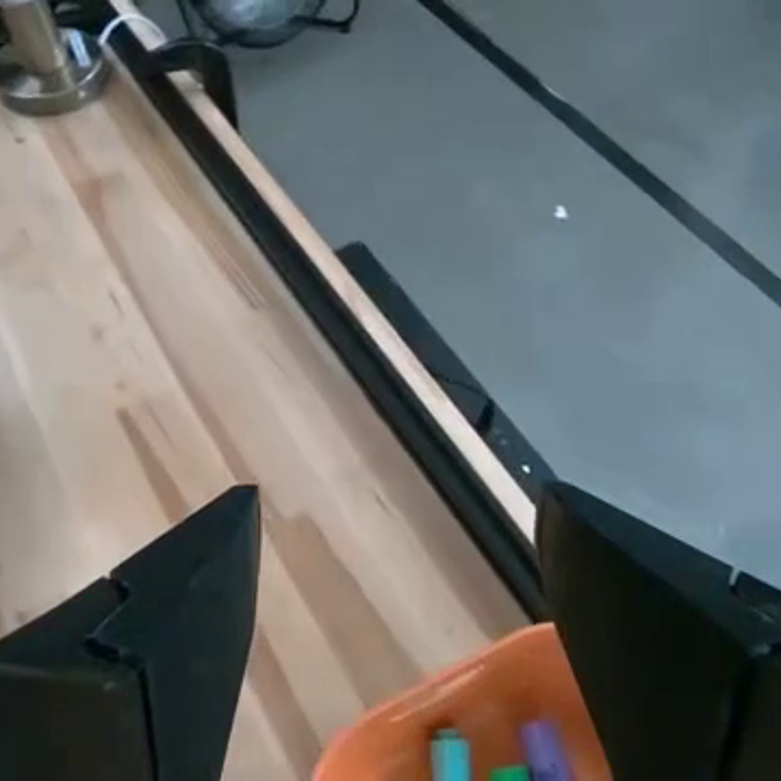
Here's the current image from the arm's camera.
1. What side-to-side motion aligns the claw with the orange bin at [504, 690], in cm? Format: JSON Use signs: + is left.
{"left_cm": -6.3}
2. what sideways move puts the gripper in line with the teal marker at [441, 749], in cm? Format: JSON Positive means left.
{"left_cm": -3.3}
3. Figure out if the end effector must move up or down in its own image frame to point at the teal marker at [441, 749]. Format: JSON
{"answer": "down"}
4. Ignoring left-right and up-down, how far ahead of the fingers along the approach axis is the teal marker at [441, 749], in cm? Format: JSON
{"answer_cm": 13.6}
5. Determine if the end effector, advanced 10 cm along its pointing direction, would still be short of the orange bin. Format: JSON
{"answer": true}
